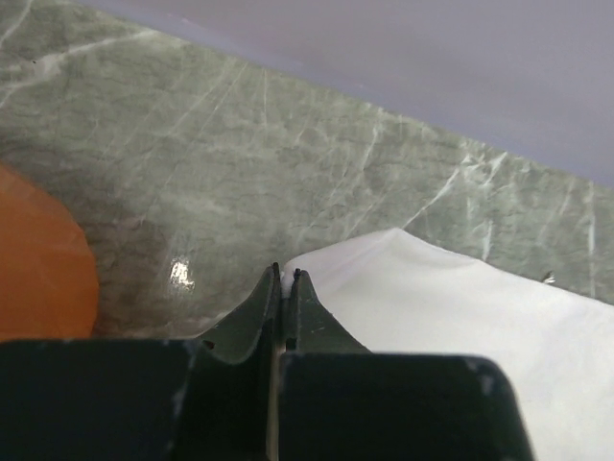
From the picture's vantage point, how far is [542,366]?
0.28 m

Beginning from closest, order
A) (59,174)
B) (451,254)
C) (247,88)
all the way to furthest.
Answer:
1. (59,174)
2. (247,88)
3. (451,254)

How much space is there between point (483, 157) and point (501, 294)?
0.10m

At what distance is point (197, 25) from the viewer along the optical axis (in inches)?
9.51

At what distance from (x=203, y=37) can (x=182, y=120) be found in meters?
0.06

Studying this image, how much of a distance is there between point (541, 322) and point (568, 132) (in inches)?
5.51

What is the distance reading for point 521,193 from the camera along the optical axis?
289mm

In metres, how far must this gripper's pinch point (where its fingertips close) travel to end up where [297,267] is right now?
0.09

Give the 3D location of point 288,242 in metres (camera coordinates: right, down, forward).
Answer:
(-0.011, 0.006, 0.243)

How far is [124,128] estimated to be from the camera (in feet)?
0.74

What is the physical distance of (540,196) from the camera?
0.964 ft

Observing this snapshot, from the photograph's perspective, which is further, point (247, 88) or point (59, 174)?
point (247, 88)

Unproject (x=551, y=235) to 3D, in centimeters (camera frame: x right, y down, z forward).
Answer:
(19.3, 0.2, 29.2)

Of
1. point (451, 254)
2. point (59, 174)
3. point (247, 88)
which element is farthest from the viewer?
point (451, 254)

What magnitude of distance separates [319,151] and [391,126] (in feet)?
0.19

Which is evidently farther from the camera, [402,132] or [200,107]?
[402,132]

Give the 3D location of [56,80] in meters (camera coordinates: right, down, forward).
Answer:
(-0.148, -0.090, 0.220)

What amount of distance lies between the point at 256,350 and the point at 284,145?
0.19 metres

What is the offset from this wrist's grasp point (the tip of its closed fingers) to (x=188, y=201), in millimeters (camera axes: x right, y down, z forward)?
(-66, -37, 81)

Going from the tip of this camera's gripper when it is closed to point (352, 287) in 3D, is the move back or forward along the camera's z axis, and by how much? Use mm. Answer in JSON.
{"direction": "forward", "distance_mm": 99}

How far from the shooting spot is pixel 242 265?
0.23 metres

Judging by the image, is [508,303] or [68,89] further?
[508,303]

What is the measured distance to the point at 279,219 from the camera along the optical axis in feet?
0.80

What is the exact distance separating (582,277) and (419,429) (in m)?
0.34

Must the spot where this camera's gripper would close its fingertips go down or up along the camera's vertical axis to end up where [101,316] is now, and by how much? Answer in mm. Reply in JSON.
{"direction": "down", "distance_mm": 30}

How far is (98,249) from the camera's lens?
216mm

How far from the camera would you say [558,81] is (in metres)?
0.22
